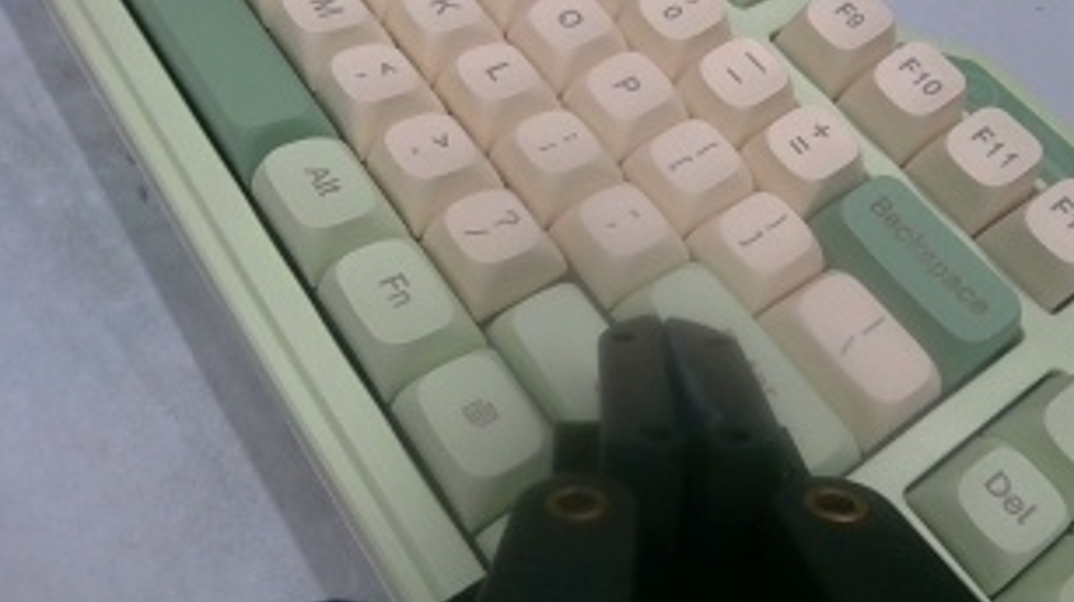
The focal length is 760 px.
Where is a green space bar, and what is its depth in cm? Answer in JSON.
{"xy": [243, 89], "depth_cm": 12.7}
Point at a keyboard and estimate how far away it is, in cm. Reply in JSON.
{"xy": [495, 145], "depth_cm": 13.2}
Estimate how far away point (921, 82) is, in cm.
14.0
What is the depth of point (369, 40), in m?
0.136
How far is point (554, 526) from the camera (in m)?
0.068
